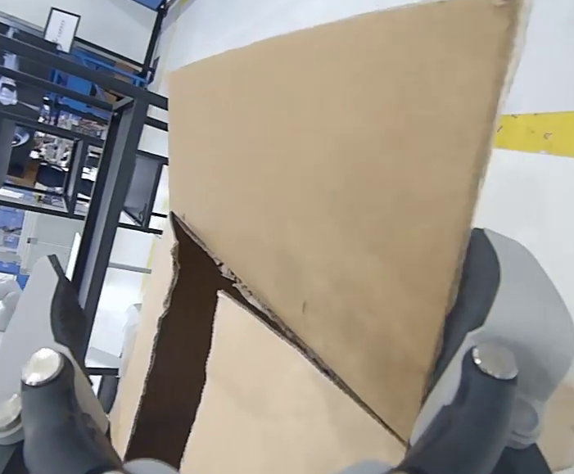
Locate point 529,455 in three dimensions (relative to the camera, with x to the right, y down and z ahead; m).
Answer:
(0.048, 0.044, 0.080)

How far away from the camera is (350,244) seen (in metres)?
0.10

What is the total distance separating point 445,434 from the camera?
0.214 ft

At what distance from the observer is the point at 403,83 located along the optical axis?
86mm

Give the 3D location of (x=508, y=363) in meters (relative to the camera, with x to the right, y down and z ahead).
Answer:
(0.039, 0.023, 0.072)

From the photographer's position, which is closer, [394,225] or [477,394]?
[477,394]

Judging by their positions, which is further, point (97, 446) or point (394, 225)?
point (394, 225)

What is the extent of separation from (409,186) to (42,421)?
8.3 centimetres

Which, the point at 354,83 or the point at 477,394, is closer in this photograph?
the point at 477,394

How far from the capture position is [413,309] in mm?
90

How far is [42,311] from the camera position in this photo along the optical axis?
9.0 cm

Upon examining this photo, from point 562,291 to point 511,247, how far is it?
18.0 centimetres

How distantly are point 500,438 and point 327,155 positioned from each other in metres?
0.07

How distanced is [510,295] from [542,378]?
16mm

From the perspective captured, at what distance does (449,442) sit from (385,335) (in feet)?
0.12

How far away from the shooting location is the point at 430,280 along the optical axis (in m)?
0.09

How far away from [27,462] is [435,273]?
0.269 ft

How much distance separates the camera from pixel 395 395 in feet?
0.32

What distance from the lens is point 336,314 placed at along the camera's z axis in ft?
0.37

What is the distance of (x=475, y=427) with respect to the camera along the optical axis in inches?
2.58

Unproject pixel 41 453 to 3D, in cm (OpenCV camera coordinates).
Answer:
(-4.0, 3.5, 6.4)
